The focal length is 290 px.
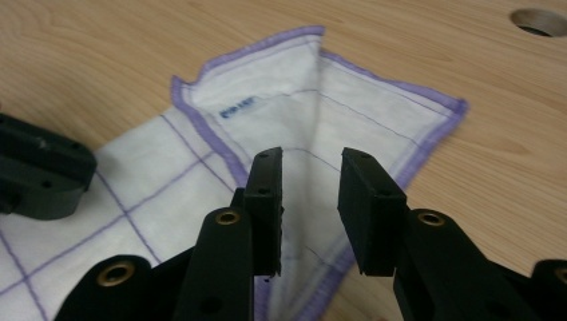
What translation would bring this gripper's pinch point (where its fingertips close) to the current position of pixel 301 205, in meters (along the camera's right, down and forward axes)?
(0.000, 0.016, 0.031)

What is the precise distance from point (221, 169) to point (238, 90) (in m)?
0.051

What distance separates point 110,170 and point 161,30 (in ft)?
0.516

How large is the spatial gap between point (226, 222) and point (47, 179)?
0.093m

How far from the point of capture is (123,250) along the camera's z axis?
13.7 cm

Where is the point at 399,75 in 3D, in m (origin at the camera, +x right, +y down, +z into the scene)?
(0.086, -0.063, 0.215)

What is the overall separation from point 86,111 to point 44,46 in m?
0.107

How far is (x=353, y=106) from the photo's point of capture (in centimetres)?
19.3

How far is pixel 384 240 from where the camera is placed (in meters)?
0.069

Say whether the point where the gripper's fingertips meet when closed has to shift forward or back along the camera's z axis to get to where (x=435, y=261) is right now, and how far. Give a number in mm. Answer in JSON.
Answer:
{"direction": "back", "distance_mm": 61}

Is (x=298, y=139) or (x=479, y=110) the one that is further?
(x=479, y=110)

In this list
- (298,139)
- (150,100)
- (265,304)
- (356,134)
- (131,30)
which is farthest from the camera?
(131,30)

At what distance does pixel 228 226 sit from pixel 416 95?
0.173 meters

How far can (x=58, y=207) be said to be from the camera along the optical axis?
0.118 meters

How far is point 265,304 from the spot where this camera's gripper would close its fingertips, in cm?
5.6

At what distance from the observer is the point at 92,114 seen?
0.197 meters

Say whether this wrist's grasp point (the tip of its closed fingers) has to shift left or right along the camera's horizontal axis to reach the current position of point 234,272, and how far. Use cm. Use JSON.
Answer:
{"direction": "left", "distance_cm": 1.8}

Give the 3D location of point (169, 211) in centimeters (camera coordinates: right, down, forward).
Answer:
(-5.8, 2.6, 14.7)

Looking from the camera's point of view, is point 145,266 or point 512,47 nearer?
point 145,266

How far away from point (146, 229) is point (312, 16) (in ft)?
0.752

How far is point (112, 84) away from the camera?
215 mm

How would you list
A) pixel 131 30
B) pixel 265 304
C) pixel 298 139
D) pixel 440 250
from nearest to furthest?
pixel 440 250
pixel 265 304
pixel 298 139
pixel 131 30

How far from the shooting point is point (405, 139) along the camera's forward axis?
0.574 ft

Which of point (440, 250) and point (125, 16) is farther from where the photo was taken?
point (125, 16)

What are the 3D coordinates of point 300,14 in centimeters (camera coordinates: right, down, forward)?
(1.6, -13.7, 27.2)

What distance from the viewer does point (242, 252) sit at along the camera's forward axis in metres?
0.059

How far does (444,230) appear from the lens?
0.200ft
